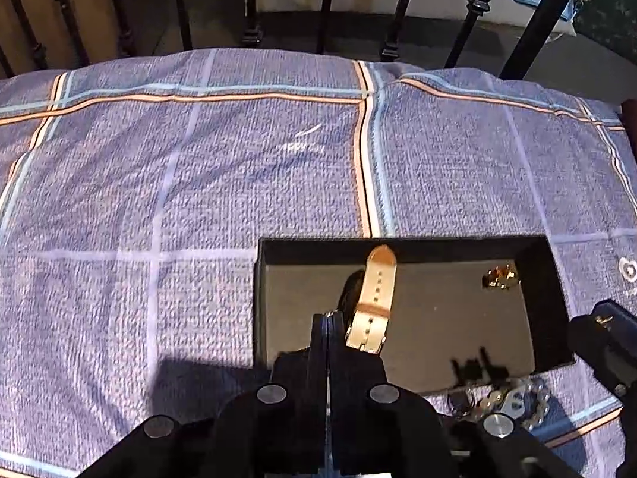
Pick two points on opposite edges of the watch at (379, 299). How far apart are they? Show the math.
Real size ≈ 1.8 cm
Edges: (358, 294), (392, 303)
Size in the image = √((392 - 358)² + (303 - 294)²) = 35 px
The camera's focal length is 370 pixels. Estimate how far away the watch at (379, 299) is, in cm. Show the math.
Depth = focal length · real size / size in the image = 370 · 1.8 / 35 = 19.0 cm
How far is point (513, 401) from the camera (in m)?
0.210
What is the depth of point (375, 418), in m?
0.076
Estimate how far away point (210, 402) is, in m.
0.188
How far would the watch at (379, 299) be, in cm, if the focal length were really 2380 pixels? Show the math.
Depth = focal length · real size / size in the image = 2380 · 1.8 / 35 = 122.4 cm
